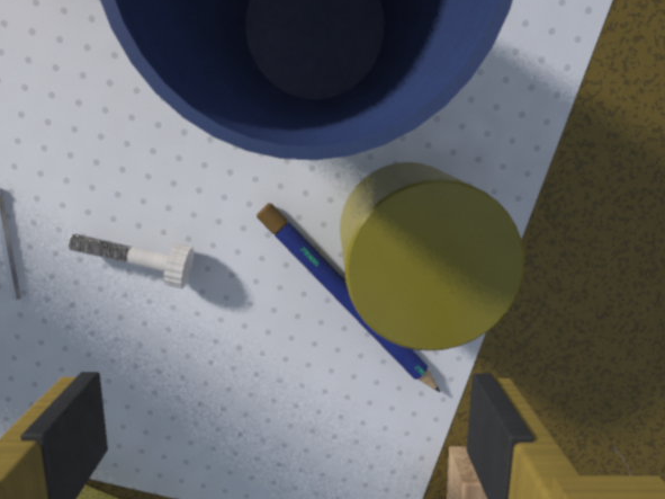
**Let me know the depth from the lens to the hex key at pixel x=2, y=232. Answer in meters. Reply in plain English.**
The camera is separated from the hex key at pixel x=2, y=232 by 0.231 meters.

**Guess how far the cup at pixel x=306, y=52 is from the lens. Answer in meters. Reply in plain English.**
The distance between the lens and the cup at pixel x=306, y=52 is 0.214 meters.

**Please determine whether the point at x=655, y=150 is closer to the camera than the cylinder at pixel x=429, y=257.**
No.

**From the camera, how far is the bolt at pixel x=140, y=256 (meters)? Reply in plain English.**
In camera coordinates, the bolt at pixel x=140, y=256 has a depth of 0.225 meters.

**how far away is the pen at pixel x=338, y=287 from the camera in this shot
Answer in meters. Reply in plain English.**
The pen at pixel x=338, y=287 appears at a camera distance of 0.234 meters.

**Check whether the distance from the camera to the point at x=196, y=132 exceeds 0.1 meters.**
Yes.

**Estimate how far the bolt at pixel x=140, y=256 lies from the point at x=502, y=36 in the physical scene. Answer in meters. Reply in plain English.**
A string stretched from the point at x=502, y=36 to the bolt at pixel x=140, y=256 would measure 0.180 meters.

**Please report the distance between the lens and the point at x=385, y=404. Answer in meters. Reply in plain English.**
The z-distance from the camera to the point at x=385, y=404 is 0.260 meters.

